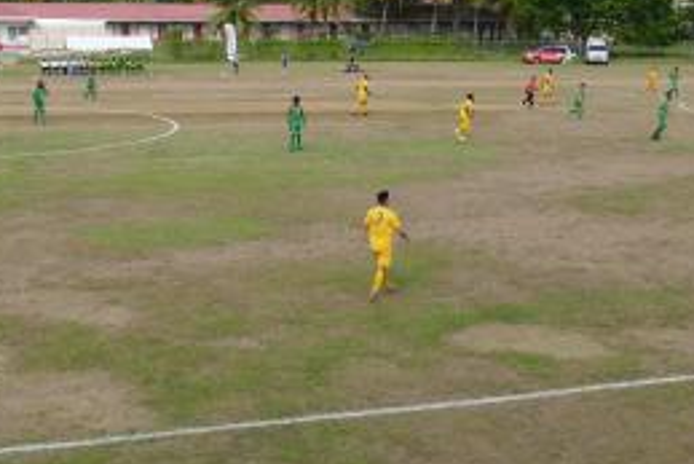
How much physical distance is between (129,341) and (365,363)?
3.10m

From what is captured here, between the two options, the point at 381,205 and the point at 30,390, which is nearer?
the point at 30,390

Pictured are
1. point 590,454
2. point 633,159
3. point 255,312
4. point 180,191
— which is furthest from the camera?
point 633,159

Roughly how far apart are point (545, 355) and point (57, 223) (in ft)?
37.7

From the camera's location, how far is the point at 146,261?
18389 mm

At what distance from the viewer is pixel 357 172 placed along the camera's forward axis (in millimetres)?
27951

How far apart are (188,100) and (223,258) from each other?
33048 millimetres

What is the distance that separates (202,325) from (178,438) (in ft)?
12.3

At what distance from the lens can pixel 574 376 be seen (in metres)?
12.6

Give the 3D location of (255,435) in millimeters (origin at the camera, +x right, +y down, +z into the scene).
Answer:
(-877, 1989, 11065)

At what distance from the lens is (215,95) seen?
2126 inches

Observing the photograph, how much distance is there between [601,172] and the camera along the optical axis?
91.5ft

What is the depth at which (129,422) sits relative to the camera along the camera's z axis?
1150 cm

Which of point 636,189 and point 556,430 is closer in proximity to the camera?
point 556,430

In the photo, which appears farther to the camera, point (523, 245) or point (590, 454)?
point (523, 245)

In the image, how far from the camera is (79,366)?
13.2 meters

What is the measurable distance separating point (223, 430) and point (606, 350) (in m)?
5.03

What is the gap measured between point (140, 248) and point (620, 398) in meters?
10.0

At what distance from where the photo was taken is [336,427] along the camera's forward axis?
1123 centimetres

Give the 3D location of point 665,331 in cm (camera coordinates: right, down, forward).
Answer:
(422, 131, 1430)

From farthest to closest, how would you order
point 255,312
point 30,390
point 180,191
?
point 180,191
point 255,312
point 30,390

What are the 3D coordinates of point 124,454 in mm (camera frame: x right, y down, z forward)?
(-2073, 2079, 10728)

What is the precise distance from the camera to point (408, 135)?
3626cm
